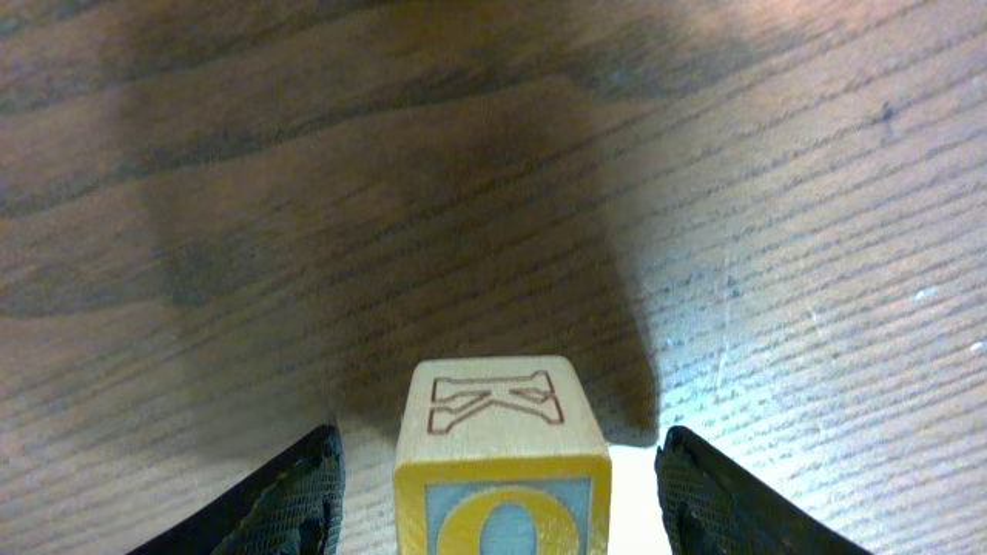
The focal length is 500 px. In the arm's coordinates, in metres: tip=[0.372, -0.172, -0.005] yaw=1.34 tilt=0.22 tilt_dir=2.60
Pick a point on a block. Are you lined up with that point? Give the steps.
Block: pixel (501, 467)
Going straight down, the gripper lands at: (490, 444)
Offset right in the image ~ 0.000 m
Offset up in the image ~ 0.016 m (measured in the arm's xy plane; from this camera angle, the point appears below the landing spot)
Image right, in the arm's axes = (cos(yaw), sin(yaw)) = (cos(1.34), sin(1.34)) = (0.229, 0.973)
Image up, in the arm's axes = (-sin(yaw), cos(yaw)) = (-0.973, 0.229)
Move = offset right * image right + offset up * image up = 0.000 * (0.229, 0.973) + 0.016 * (-0.973, 0.229) = (-0.016, 0.004) m
New position = tip + move = (0.372, -0.172) + (-0.016, 0.004) = (0.356, -0.168) m
Length of the move = sqrt((-0.016)**2 + 0.004**2) = 0.016 m
Lined up (within 0.02 m)? 0.016 < 0.02, so yes
